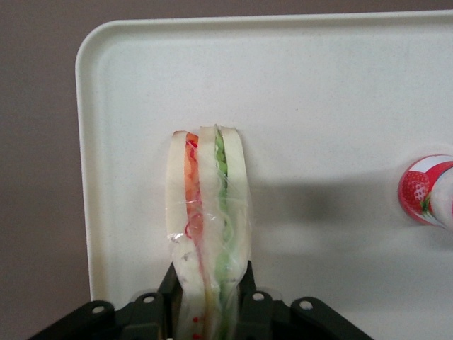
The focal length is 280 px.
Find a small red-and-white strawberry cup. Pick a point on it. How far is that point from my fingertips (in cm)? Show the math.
Where the fingertips would meet: at (208, 262), depth ≈ 16.3 cm
Small red-and-white strawberry cup: at (426, 190), depth ≈ 16.8 cm
Forward = object depth - fingertip depth = 16.8 - 16.3 = 0.5 cm
Right of the fingertips ≈ 13.4 cm
Down from the fingertips ≈ -4.3 cm
Total distance = √(forward² + right² + down²) = √(0.5² + 13.4² + (-4.3)²) = 14.1 cm
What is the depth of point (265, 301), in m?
0.112
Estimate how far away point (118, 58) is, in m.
0.199
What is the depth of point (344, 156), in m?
0.198
